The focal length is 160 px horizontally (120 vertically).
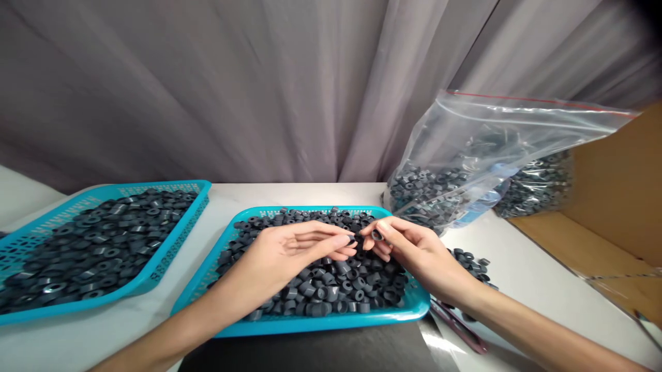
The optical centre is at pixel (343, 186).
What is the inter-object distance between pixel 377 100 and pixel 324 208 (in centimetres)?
27.1

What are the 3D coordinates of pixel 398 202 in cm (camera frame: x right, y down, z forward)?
(10.7, 4.1, 31.8)

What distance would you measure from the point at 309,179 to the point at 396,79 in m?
0.341

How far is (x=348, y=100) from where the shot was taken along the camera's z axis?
326mm

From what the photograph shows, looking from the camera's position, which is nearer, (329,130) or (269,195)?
(329,130)

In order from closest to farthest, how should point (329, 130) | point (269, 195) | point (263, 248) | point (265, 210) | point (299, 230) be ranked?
point (263, 248) < point (299, 230) < point (265, 210) < point (329, 130) < point (269, 195)

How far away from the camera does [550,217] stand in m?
0.378

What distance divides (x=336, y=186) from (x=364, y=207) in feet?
0.632

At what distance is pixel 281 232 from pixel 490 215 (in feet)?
1.630

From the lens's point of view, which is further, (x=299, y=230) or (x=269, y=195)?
(x=269, y=195)

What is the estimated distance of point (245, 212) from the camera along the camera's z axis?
289mm

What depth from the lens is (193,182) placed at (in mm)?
366

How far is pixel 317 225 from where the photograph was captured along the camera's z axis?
0.593 feet

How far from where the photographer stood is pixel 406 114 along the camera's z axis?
0.366 meters

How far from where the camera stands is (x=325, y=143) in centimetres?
37.0

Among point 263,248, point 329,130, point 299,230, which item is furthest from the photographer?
point 329,130

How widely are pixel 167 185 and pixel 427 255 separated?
519 millimetres

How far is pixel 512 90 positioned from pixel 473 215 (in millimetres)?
309

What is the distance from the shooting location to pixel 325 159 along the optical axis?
407mm

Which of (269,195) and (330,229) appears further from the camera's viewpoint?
(269,195)

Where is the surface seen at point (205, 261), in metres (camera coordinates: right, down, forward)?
(-0.179, 0.130, 0.215)

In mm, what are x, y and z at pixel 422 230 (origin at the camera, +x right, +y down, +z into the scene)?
(96, 70, 199)

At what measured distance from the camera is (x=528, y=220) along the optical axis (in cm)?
38.6
